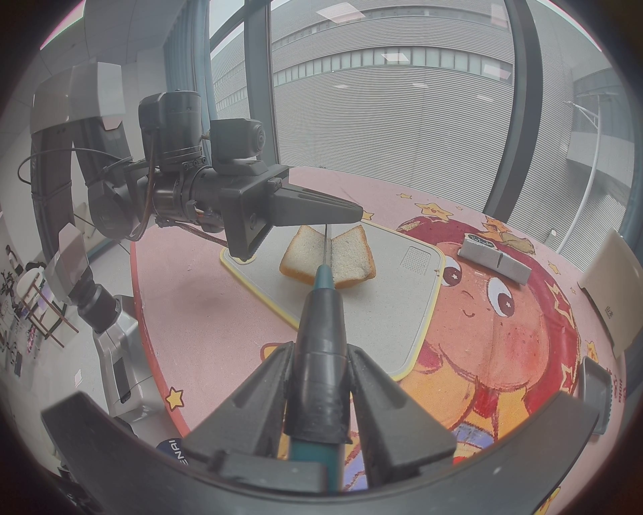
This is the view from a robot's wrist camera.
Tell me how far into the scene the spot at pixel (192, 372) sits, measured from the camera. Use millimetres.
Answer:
111
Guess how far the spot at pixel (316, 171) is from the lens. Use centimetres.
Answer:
54.9
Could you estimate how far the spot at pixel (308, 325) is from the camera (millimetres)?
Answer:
79
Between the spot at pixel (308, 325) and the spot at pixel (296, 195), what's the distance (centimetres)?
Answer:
9.6
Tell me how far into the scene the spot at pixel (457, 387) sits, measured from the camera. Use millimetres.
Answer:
96
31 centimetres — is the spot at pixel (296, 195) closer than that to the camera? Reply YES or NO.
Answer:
YES.
